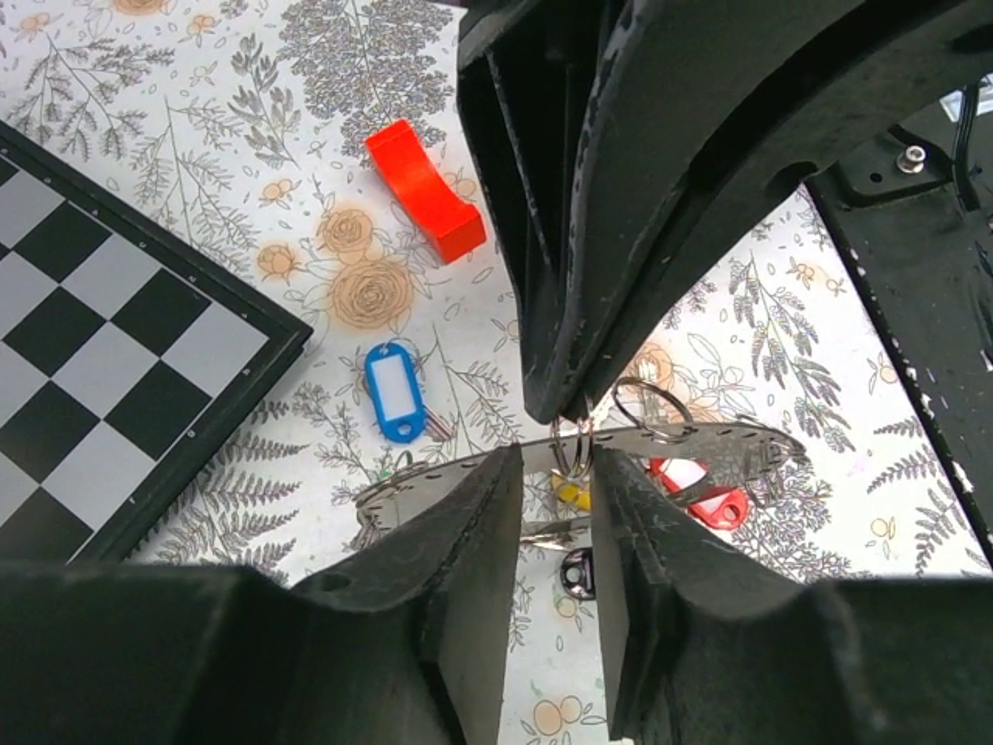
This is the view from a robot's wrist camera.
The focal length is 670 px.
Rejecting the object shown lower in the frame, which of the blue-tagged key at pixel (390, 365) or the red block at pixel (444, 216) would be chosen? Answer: The red block
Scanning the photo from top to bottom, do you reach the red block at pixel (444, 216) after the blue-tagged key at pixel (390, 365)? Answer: No
